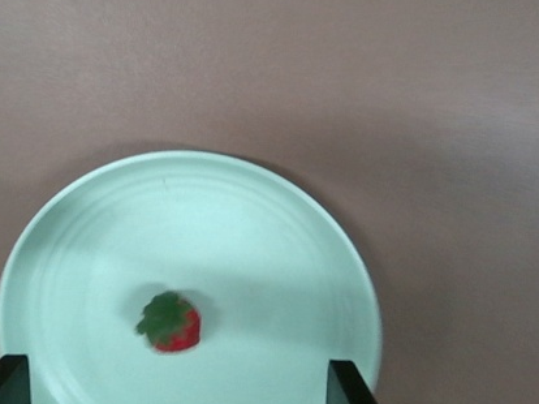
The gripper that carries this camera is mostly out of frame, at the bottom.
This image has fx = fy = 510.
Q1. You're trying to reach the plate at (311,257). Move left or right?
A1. right

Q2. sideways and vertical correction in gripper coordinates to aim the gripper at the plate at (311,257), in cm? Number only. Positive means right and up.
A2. 6.3, 2.2

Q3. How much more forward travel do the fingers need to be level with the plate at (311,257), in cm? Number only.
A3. 10.2

